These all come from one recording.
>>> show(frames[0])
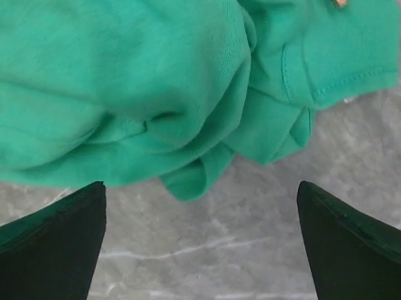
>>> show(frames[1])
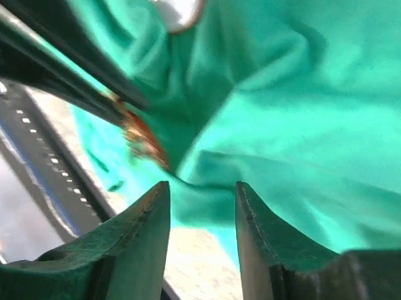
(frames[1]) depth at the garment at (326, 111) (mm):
113
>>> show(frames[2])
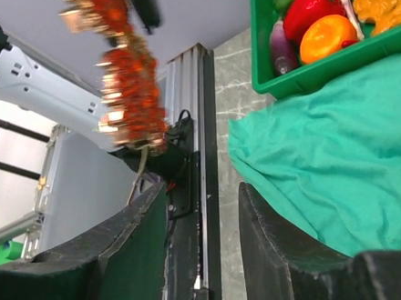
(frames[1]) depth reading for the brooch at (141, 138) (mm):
140
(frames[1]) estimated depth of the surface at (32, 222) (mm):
487
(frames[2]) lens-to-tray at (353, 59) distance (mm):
464
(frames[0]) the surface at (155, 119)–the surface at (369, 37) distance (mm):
105
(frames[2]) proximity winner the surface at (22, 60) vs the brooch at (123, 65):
brooch at (123, 65)
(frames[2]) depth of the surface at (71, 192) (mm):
890
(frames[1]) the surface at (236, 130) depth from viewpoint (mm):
130
